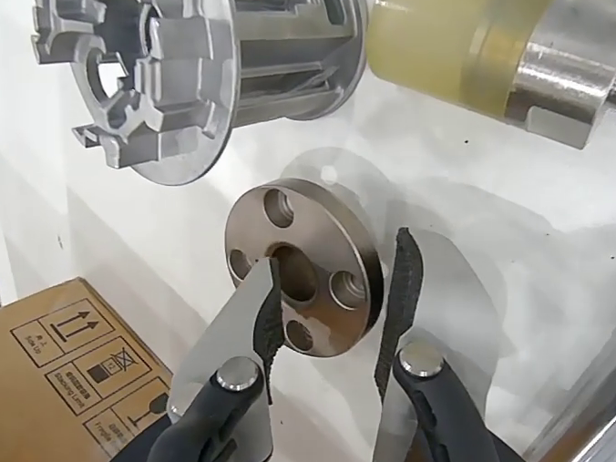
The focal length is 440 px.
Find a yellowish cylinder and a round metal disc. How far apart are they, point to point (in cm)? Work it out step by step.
Yellowish cylinder: at (452, 30), depth ~ 7.6 cm
Round metal disc: at (293, 223), depth ~ 12.2 cm
Difference in the image plane ~ 4.6 cm
Depth difference = 12.2 - 7.6 = 4.6 cm
Total distance = sqrt(difference in the image plane**2 + depth difference**2) = sqrt(4.6**2 + 4.6**2) = 6.5 cm
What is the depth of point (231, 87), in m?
0.073
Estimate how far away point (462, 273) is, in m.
0.102
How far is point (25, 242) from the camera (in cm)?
33.6
